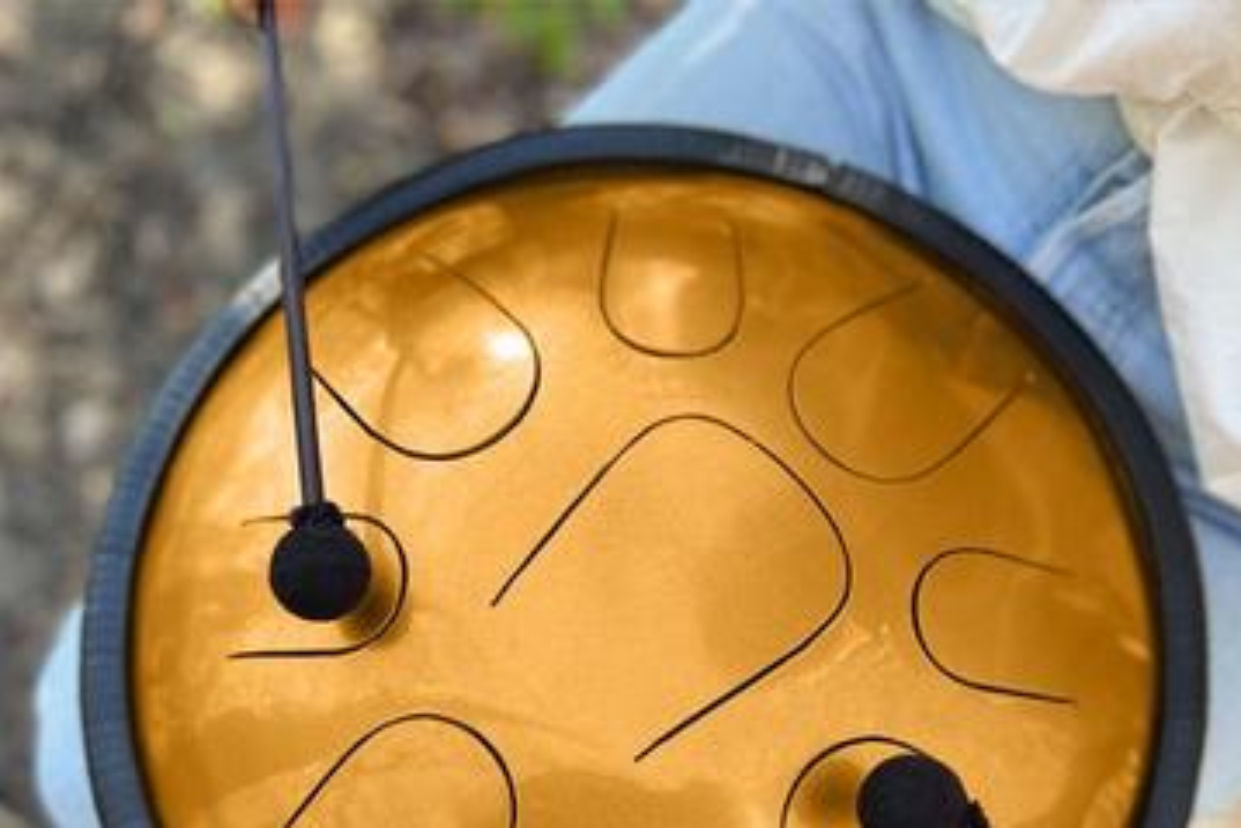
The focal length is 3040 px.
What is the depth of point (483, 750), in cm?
85.0
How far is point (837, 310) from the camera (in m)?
0.913
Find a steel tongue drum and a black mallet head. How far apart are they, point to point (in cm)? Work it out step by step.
Steel tongue drum: pixel (646, 670), depth ≈ 85.0 cm
Black mallet head: pixel (920, 808), depth ≈ 81.9 cm
Offset in the image plane ≈ 8.3 cm
Depth offset = 85.0 − 81.9 = 3.1 cm
Distance = √(offset in the image plane² + depth offset²) = √(8.3² + 3.1²) = 8.9 cm
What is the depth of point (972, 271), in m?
0.938
